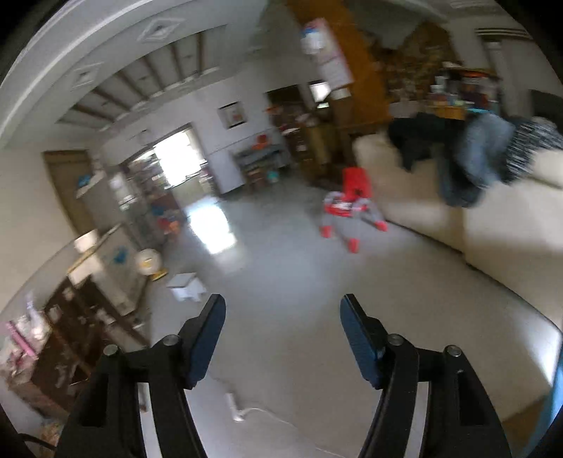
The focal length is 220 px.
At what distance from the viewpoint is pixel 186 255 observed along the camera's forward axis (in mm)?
2773

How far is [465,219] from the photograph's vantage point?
83.1 centimetres

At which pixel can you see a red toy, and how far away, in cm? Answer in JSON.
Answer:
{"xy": [352, 204], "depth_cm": 155.5}

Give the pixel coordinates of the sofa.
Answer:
(493, 229)

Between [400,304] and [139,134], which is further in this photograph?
[139,134]

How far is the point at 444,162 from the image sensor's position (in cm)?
68.1

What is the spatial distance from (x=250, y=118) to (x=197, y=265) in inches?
123.32

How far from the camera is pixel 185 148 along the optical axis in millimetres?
3786

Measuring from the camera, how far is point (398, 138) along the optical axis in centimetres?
93.0

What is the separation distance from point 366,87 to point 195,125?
347.4cm

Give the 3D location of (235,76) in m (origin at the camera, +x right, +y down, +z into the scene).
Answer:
(-0.922, -3.326, 3.343)

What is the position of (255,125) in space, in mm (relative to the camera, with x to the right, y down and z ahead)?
(-519, -2353, 3891)

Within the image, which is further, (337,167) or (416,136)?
(337,167)

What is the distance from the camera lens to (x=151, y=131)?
3429 mm

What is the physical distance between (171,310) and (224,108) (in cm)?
378.1

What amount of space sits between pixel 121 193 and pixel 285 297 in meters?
3.667

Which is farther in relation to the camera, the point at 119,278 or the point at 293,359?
the point at 119,278

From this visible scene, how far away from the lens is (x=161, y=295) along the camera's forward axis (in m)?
2.152

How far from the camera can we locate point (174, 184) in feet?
13.166
